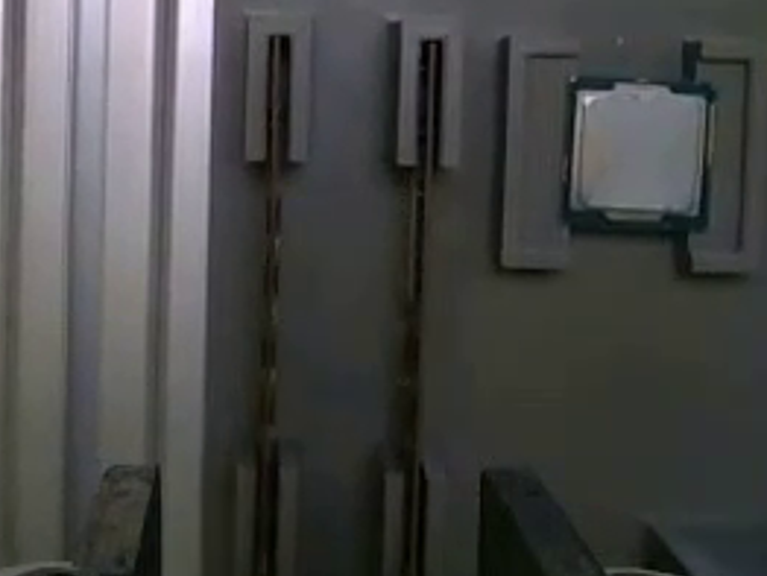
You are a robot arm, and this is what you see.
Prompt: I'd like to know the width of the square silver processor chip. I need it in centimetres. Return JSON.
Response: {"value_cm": 3.3}

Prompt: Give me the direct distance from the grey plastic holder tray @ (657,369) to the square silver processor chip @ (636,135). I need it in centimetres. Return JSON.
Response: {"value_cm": 6.3}

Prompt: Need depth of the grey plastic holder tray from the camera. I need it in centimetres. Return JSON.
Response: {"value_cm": 29.6}

